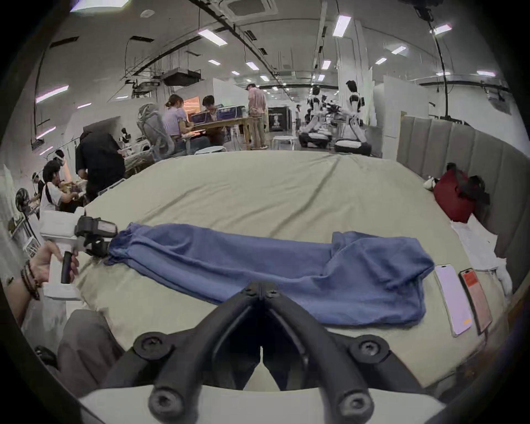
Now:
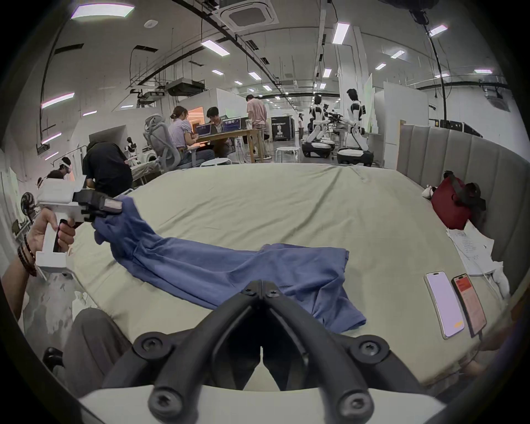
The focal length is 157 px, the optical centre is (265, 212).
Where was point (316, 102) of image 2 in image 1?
[314, 93]
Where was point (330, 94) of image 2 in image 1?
[329, 86]
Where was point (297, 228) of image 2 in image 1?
[294, 213]
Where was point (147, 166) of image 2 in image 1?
[140, 155]
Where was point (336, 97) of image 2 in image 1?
[334, 89]
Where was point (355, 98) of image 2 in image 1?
[354, 89]
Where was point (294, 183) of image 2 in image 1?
[291, 169]
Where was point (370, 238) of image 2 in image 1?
[372, 226]
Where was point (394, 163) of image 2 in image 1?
[394, 154]
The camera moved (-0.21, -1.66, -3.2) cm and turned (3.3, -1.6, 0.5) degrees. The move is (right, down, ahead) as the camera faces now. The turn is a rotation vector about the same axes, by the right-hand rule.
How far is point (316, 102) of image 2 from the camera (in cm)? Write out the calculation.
In image 1: (314, 93)
Lens distortion: too large to triangulate
Depth ≈ 299.0 cm
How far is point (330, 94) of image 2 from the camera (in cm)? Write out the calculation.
In image 1: (329, 86)
Lens distortion: too large to triangulate
Depth ≈ 541.0 cm
